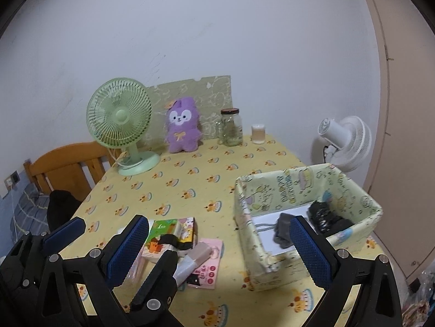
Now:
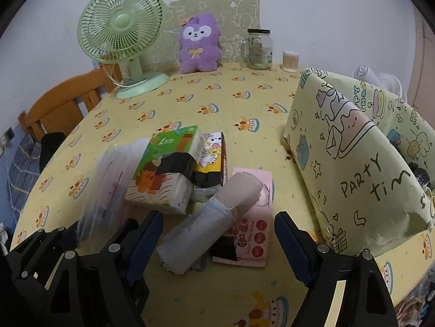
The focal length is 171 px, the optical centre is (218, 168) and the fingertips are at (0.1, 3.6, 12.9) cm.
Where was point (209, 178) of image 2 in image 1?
[185, 245]
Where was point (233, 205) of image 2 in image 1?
[195, 259]
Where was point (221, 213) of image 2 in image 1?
[190, 263]
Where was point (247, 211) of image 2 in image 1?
[205, 261]
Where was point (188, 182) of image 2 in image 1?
[174, 248]
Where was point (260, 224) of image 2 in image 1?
[212, 268]
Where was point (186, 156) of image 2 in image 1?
[172, 235]
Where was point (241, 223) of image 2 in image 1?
[201, 267]
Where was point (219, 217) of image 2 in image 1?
[189, 265]
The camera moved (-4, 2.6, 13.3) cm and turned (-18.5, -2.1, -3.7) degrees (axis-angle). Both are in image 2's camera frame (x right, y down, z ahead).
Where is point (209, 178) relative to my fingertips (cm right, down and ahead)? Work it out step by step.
Same point in image 1: (185, 245)
Lens distortion: too large to triangulate
Depth ≈ 14.2 cm
Right of the camera = (x − centre x) × depth ÷ focal length = (209 − 218) × 14.2 ÷ 171 = -0.7 cm
Down from the camera = (y − centre y) × depth ÷ focal length = (178 − 168) × 14.2 ÷ 171 = 0.8 cm
From the fingertips = (right, down, depth) − fingertips = (-0.7, 0.8, 14.2) − (0.1, 3.6, 12.9) = (-0.8, -2.8, 1.3) cm
Is that point where the fingertips would close? no
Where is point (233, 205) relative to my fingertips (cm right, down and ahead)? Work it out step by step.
Same point in image 1: (195, 259)
Lens distortion: too large to triangulate
Depth ≈ 11.5 cm
Right of the camera = (x − centre x) × depth ÷ focal length = (233 − 218) × 11.5 ÷ 171 = 1.0 cm
Down from the camera = (y − centre y) × depth ÷ focal length = (205 − 168) × 11.5 ÷ 171 = 2.5 cm
From the fingertips = (right, down, depth) − fingertips = (1.0, 2.5, 11.5) − (0.1, 3.6, 12.9) = (0.9, -1.1, -1.4) cm
Is that point where the fingertips would close? maybe
